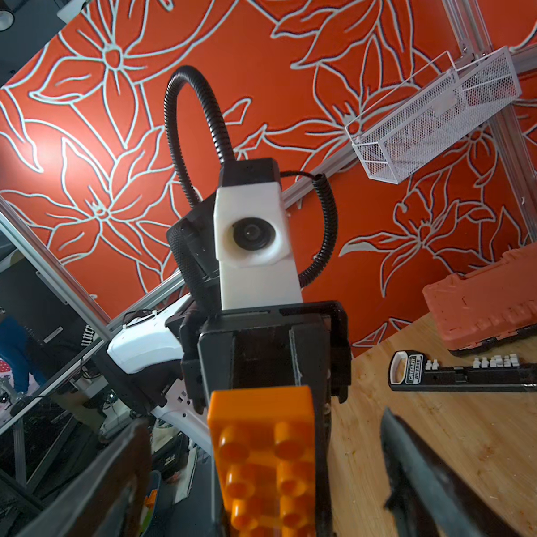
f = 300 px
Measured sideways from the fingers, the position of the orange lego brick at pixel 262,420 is 2 mm to the left.
